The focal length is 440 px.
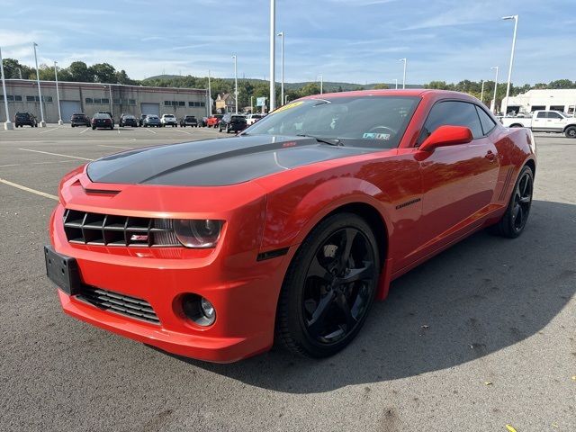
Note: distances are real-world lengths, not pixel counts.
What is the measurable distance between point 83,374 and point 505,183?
390cm

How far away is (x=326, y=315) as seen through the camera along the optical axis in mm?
2441

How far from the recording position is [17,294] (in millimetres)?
3199

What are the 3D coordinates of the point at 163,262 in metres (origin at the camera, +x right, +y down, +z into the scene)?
(-0.55, 0.20, 1.93)

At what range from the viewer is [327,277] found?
7.76 ft

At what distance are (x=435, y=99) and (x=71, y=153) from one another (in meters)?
13.3

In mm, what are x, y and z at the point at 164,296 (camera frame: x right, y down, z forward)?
(-552, 359, 1945)

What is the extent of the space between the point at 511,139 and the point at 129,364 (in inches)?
159

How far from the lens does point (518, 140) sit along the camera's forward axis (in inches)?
180

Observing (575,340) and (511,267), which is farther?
(511,267)

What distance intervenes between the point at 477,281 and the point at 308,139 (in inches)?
71.9

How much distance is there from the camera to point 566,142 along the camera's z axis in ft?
74.1

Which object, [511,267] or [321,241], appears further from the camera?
[511,267]

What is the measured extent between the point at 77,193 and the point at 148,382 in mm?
1062

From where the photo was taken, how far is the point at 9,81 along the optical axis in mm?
68438

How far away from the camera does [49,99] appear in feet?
237

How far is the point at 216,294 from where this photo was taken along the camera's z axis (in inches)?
73.7

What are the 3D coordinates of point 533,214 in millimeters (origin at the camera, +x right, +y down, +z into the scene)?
(3334, -18, 5934)

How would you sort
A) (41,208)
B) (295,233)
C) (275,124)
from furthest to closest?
(41,208) > (275,124) > (295,233)

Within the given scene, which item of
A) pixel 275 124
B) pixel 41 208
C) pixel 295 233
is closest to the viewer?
pixel 295 233

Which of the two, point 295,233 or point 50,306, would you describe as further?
point 50,306

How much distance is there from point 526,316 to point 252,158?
83.5 inches

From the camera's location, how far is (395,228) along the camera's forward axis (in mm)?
2691
